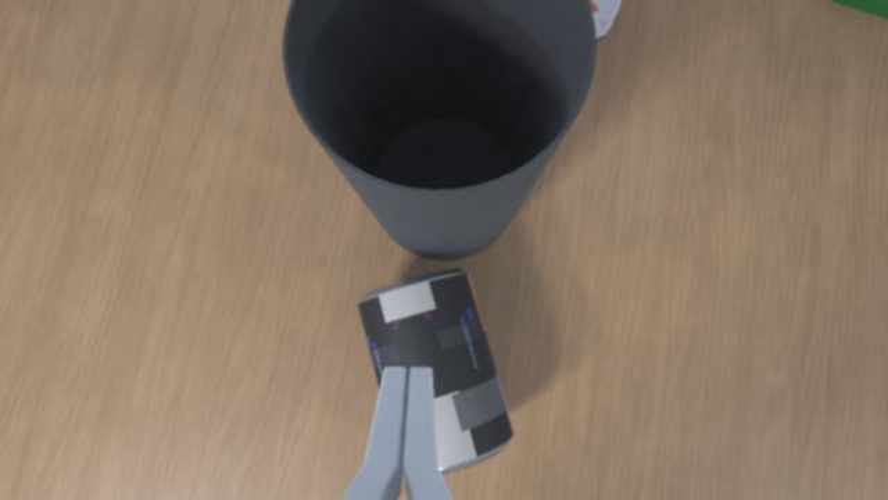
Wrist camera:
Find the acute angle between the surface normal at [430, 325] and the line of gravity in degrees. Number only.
9
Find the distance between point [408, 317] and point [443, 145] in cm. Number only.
14.7
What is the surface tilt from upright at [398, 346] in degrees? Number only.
66
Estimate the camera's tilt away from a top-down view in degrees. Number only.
8
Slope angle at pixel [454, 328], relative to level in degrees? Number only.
30
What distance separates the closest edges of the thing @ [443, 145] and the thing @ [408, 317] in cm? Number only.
1.0
